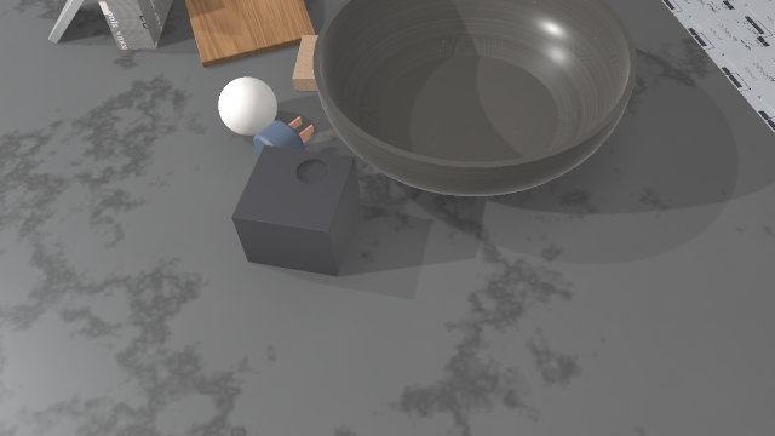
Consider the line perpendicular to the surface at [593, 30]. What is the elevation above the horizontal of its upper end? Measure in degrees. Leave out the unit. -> 13
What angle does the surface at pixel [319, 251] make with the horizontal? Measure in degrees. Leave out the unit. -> 90
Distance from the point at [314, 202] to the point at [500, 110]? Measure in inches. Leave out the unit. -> 7
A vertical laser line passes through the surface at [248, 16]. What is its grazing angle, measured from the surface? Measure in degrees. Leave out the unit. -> 74
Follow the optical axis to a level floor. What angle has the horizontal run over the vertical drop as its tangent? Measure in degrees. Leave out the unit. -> 38
